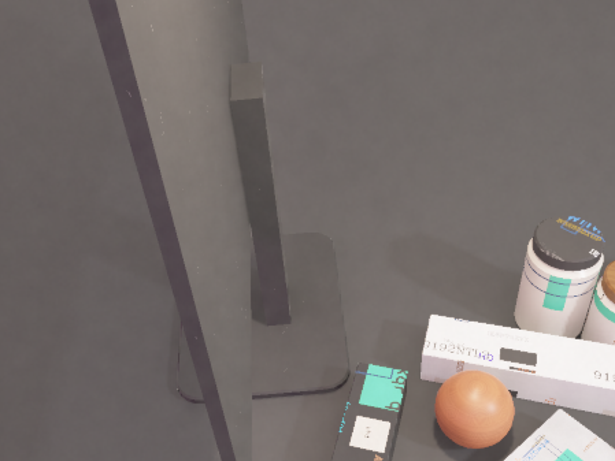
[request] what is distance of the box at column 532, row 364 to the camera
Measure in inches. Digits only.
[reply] 25.6
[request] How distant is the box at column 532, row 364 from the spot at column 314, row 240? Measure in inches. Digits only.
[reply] 11.3
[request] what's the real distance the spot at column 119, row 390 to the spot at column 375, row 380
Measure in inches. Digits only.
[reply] 10.0
